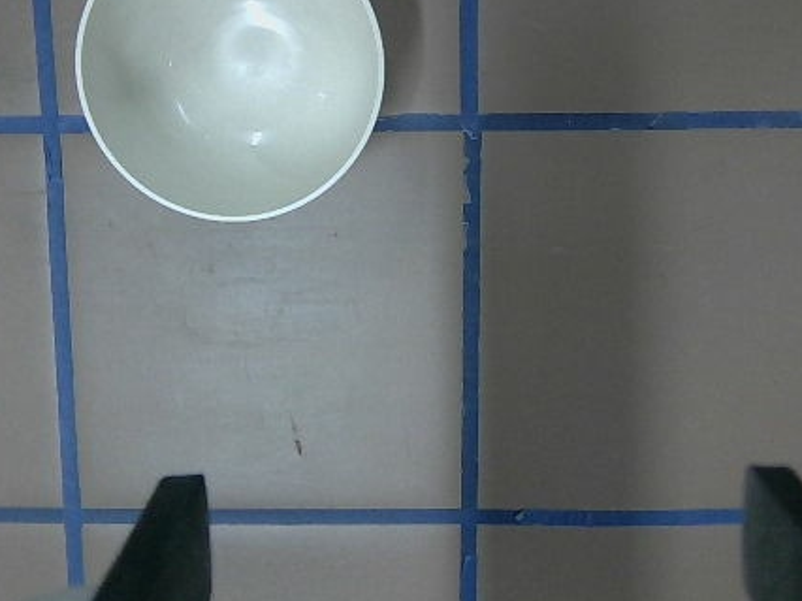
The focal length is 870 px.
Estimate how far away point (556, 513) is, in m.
0.53
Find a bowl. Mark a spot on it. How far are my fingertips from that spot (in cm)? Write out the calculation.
Where the fingertips would meet: pixel (470, 488), depth ≈ 16.0 cm
Bowl: pixel (232, 53), depth ≈ 49.0 cm
Forward = object depth − fingertip depth = 49.0 − 16.0 = 33.0 cm
Right of the fingertips ≈ -10.8 cm
Down from the fingertips ≈ -12.5 cm
Straight-line distance = √(forward² + right² + down²) = √(33.0² + (-10.8)² + (-12.5)²) = 36.9 cm
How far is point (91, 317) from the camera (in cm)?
51.6
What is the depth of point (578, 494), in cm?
52.7
